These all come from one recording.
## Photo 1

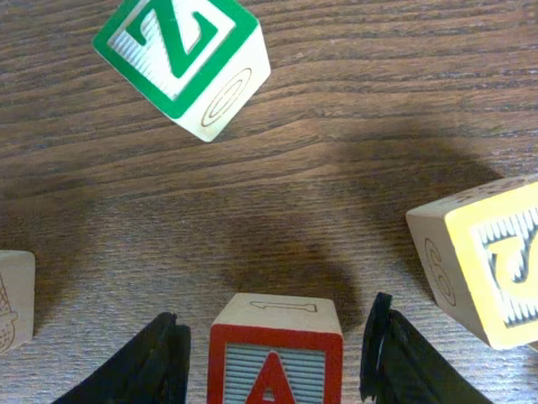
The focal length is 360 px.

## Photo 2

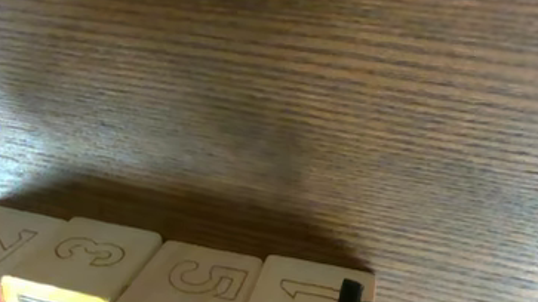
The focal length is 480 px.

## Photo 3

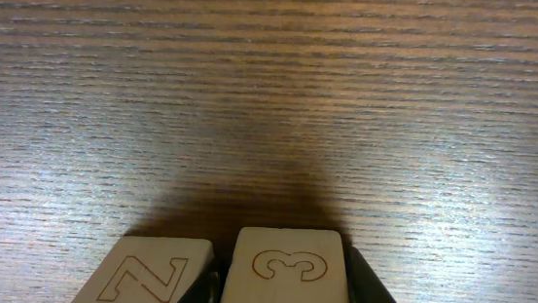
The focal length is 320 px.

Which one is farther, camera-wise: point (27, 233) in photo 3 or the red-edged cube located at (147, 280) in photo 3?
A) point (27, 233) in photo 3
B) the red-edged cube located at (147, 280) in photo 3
A
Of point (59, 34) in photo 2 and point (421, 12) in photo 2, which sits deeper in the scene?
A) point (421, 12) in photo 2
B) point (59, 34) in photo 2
B
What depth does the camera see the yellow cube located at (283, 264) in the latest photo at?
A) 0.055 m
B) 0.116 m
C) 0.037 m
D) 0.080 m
D
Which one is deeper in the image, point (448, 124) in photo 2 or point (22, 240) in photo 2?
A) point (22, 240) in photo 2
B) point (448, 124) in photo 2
A
